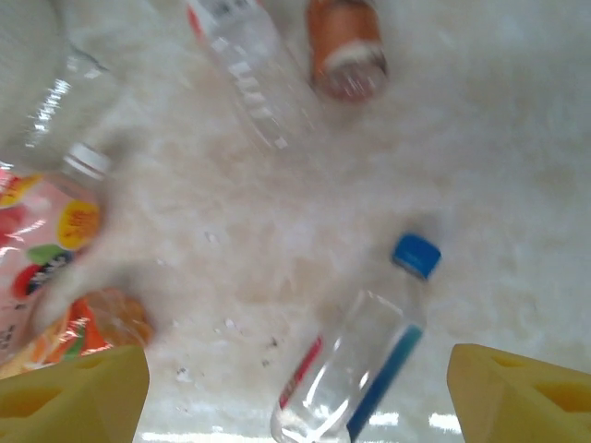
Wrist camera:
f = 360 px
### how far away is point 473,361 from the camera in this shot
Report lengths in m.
0.08

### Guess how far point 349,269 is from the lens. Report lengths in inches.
11

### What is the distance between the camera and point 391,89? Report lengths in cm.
30

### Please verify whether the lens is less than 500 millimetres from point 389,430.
Yes.

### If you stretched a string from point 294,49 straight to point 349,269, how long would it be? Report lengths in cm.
20

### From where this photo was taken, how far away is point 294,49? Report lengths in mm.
323

